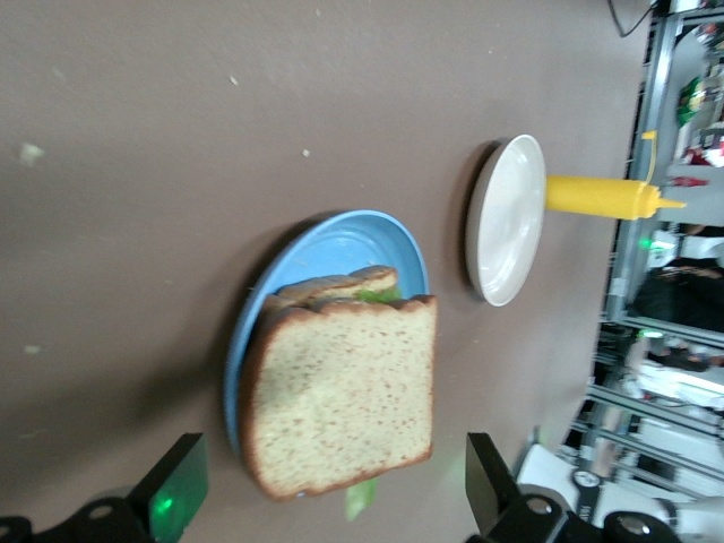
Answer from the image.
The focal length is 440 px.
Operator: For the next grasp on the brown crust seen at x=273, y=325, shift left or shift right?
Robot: Left!
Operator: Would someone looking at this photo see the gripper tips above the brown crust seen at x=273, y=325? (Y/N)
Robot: N.
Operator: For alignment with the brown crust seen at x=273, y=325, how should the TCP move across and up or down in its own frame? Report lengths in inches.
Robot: 1.5 in left, 1.2 in up.
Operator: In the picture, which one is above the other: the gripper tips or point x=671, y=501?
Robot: The gripper tips.
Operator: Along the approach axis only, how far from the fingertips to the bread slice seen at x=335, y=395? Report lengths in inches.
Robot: 3.9 in.
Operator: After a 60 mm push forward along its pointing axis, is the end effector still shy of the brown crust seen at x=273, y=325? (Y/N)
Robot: Y
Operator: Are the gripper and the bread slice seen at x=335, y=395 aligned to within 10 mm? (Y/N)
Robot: N
